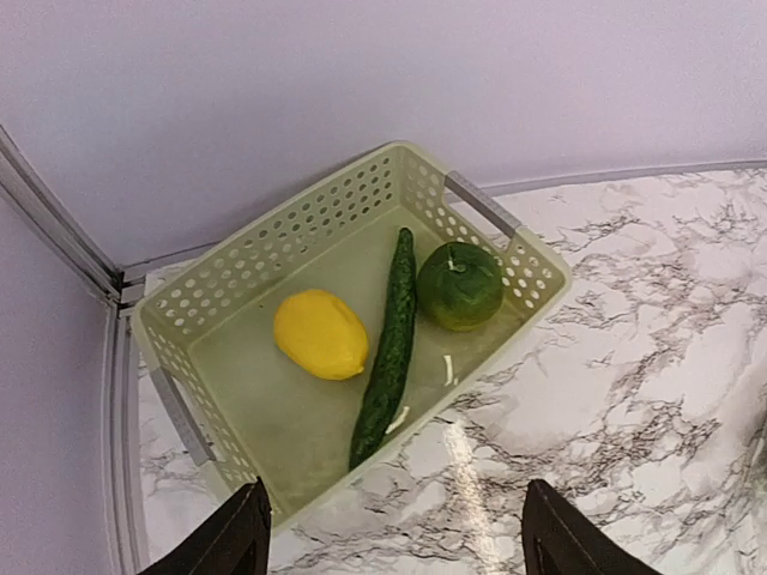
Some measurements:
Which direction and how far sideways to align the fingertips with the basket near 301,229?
Left: 8.3 cm.
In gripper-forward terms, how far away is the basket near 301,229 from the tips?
Around 28.6 cm.
